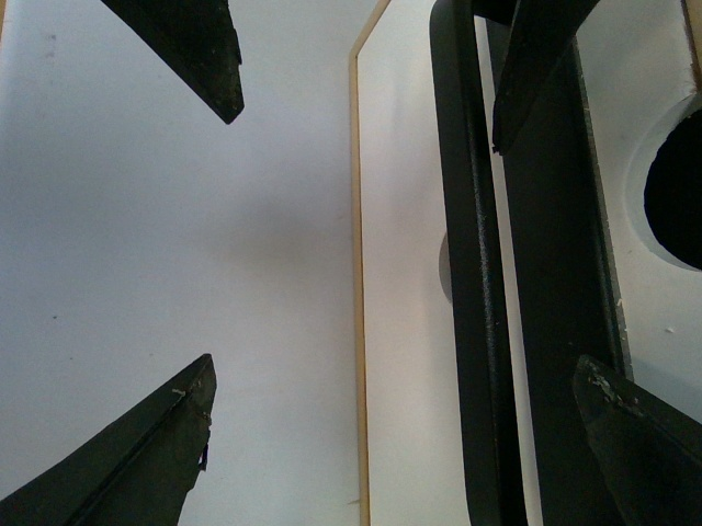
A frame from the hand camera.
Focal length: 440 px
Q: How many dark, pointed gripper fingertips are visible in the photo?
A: four
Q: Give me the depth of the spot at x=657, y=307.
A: Around 9.7cm
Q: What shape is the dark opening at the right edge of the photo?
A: It looks round, though the photo's edge cuts part of it off.
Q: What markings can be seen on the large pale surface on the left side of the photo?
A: a few small dark specks
